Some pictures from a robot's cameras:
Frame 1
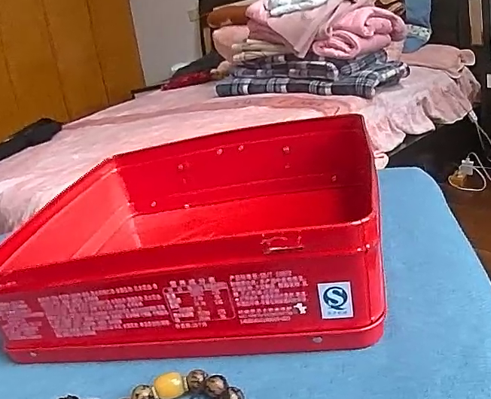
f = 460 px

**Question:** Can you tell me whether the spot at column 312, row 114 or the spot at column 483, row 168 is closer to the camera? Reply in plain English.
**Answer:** Between the spot at column 312, row 114 and the spot at column 483, row 168, the lens is nearest to the spot at column 312, row 114.

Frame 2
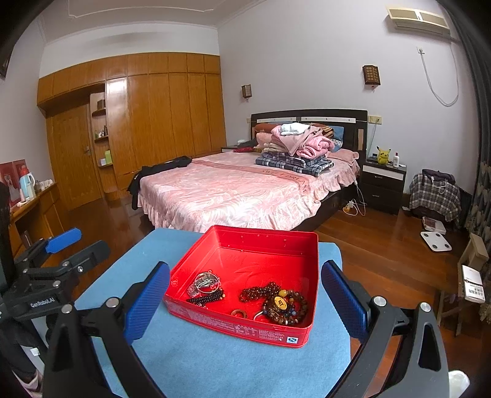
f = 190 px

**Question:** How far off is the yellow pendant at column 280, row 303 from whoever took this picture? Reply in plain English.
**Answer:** The yellow pendant at column 280, row 303 is at a depth of 0.289 m.

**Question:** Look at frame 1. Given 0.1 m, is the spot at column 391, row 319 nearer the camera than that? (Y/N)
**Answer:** N

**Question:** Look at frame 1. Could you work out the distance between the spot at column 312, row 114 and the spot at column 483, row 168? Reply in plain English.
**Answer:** The spot at column 312, row 114 and the spot at column 483, row 168 sit about 1.063 m from each other.

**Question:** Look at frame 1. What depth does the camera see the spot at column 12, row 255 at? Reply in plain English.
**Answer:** The spot at column 12, row 255 lies at roughly 0.302 m from the camera.

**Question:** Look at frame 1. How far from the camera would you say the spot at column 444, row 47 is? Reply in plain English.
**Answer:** The distance between the camera and the spot at column 444, row 47 comes out to 2.038 m.

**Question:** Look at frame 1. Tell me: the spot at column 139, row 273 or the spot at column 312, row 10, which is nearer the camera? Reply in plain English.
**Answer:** Weighing the spot at column 139, row 273 against the spot at column 312, row 10 for camera distance, the nearer is the spot at column 139, row 273.

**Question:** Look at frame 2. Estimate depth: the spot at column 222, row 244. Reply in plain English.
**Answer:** Relative to the camera, the spot at column 222, row 244 sits at a depth of 0.474 m.

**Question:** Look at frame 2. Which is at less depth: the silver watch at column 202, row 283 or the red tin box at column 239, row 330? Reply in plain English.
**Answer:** Comparing the silver watch at column 202, row 283 and the red tin box at column 239, row 330, the smaller distance from the camera belongs to the red tin box.

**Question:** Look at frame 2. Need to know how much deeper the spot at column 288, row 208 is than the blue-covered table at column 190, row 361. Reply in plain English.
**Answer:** From the viewpoint, the spot at column 288, row 208 is farther than the blue-covered table at column 190, row 361 by approximately 0.895 m.

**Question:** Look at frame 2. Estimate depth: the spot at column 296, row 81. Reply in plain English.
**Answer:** The camera is separated from the spot at column 296, row 81 by 2.171 m.

